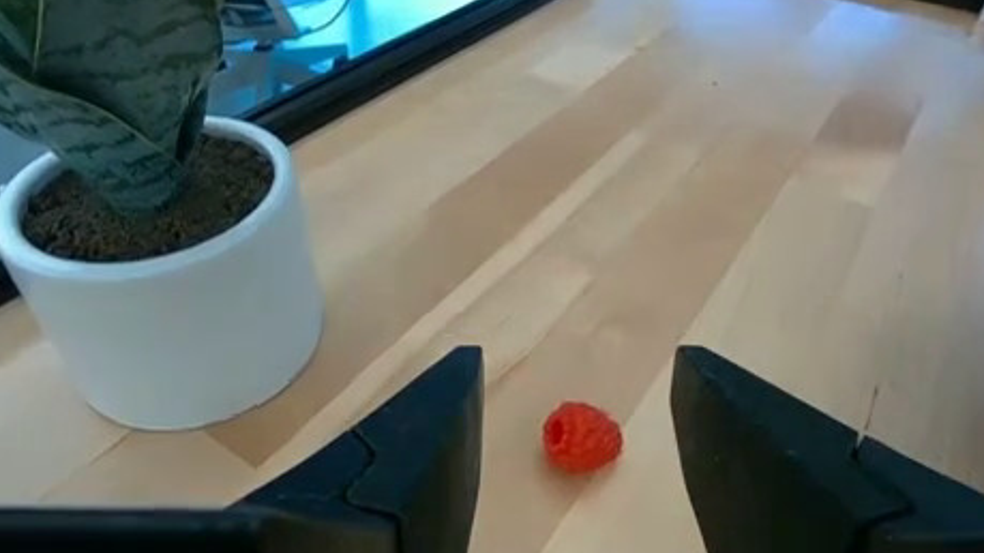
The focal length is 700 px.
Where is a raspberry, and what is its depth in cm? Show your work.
Position in the image: (579, 438)
Edges: (543, 437), (620, 437)
Apparent span = 620 − 543 = 77 px
Actual span ≈ 2.6 cm
Distance = focal length × actual span / apparent span = 700 × 2.6 / 77 = 23.6 cm
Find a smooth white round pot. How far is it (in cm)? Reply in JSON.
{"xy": [181, 329], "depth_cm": 21.4}
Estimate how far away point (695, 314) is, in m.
0.29
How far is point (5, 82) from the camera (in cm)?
17.0
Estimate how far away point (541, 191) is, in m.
0.36
